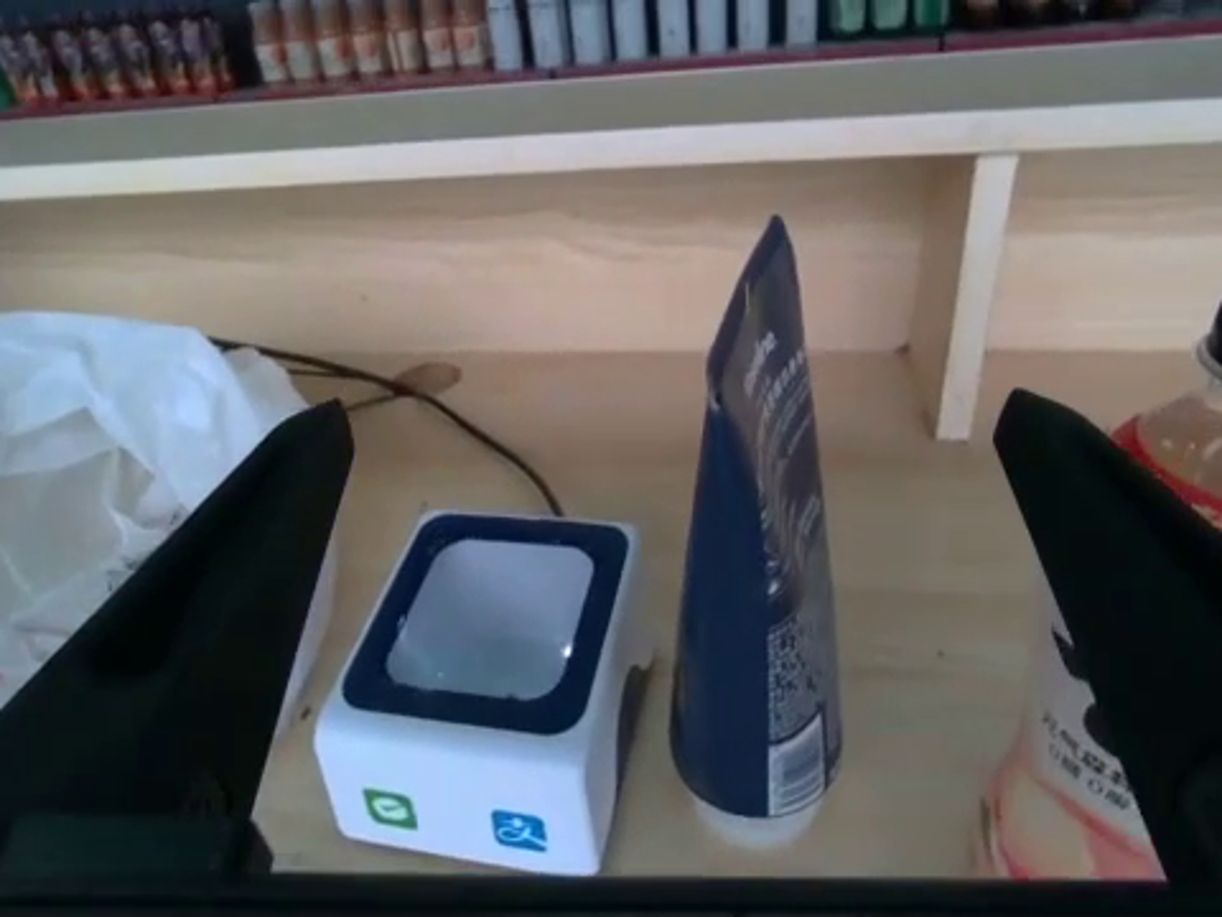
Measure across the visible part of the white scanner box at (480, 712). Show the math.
Physical size ≈ 12.5 cm
Opposite edges: (454, 857), (515, 519)
Size in pixels = √((515 − 454)² + (857 − 519)²) = 343 px
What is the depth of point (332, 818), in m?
0.309
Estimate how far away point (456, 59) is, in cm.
171.6
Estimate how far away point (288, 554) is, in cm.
9.4
